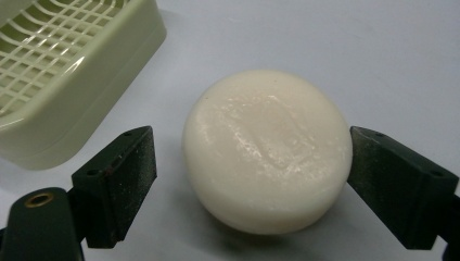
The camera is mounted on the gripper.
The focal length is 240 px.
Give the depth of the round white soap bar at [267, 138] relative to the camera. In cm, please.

The round white soap bar at [267, 138] sits about 8.4 centimeters away.

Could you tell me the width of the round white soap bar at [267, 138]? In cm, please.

Just about 6.1 centimeters.

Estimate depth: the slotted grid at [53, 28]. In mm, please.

143 millimeters.

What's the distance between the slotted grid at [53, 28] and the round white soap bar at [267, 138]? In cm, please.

Best guess: 15.0 centimeters.

